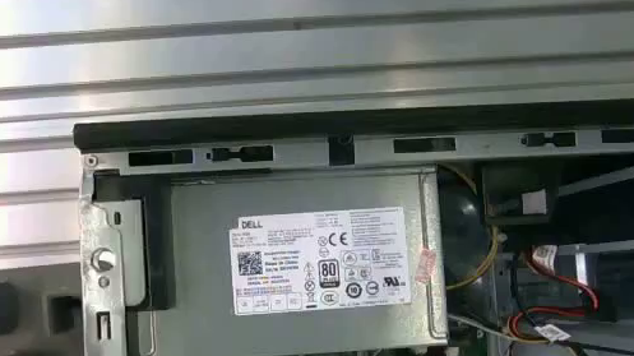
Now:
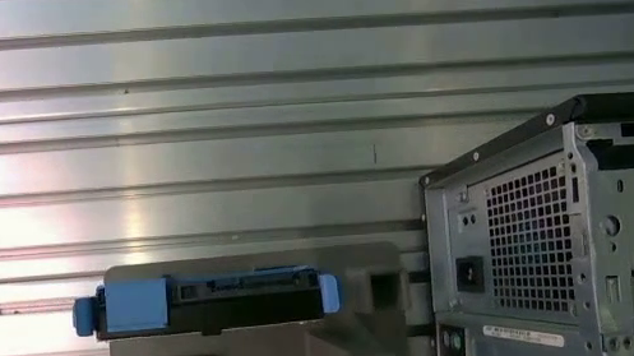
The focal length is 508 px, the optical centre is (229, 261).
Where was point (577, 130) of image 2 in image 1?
[83, 160]
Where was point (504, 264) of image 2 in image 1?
hidden
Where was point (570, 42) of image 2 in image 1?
[303, 57]
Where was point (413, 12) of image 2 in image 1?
[140, 26]
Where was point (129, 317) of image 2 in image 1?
out of view
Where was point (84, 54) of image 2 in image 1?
out of view
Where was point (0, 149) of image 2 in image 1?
out of view
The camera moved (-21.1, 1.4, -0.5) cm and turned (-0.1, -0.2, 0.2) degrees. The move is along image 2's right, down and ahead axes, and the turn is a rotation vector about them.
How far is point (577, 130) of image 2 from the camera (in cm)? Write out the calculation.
In image 1: (83, 160)
Lens distortion: small
With the camera's turn undone = (83, 160) rotated by (0.1, 0.2, -0.2) degrees = (85, 160)
Shift in x = 85 - 577 = -492 px
Pixels from centre = 85 - 229 = -144 px
Depth = (focal length * move right - pixels from centre * move ahead) / shift = (508 * (-21.1) - (-144) * (-0.5)) / (-492) = (-10718.8 - 72) / (-492) = -10790.8 / (-492) = 21.9 cm
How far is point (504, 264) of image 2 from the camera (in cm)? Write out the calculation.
In image 1: hidden, so can't triangulate
Depth ≈ 30.2 cm
